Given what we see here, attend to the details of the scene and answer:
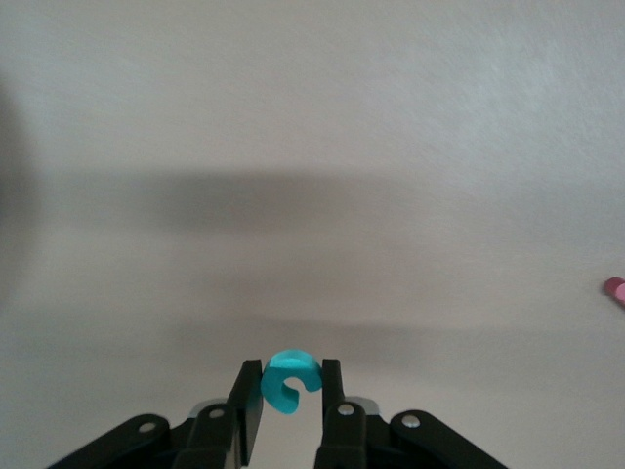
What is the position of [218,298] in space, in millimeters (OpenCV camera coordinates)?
(-54, 33, 209)

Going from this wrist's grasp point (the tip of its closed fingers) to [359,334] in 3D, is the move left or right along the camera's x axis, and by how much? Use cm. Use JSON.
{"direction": "right", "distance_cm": 3.5}

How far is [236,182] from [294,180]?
0.03 meters

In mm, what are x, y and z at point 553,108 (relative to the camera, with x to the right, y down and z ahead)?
(108, -59, 171)

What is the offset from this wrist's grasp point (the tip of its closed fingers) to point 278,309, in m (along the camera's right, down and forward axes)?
(-0.010, -0.024, 0.044)

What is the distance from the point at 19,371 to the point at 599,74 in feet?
1.16

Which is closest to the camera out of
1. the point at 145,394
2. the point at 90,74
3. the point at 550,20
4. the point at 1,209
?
the point at 550,20

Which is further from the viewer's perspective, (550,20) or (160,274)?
(160,274)

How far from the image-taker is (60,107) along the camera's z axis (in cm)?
19.0

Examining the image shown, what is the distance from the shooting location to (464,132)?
0.18m

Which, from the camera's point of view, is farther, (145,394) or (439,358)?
(145,394)

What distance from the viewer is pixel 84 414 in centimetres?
23.8

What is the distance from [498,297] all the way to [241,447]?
5.69 inches

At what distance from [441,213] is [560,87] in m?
0.07

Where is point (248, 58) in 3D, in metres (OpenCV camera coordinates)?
(-0.031, -0.085, 0.176)

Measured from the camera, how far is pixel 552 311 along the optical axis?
0.20m

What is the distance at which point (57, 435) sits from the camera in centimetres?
24.4

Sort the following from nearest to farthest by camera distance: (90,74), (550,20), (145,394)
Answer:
(550,20) → (90,74) → (145,394)

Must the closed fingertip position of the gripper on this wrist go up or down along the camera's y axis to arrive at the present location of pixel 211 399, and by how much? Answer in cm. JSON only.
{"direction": "down", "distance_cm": 3.4}

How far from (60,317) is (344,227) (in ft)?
0.57

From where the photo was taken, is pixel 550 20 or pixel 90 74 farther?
pixel 90 74

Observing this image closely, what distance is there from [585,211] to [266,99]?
16.3 cm

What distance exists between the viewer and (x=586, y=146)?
6.85 inches

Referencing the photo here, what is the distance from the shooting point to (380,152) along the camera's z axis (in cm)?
18.2

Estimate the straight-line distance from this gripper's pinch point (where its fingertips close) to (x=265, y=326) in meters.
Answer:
0.05

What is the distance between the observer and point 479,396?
211 mm

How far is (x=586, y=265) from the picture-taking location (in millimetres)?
188
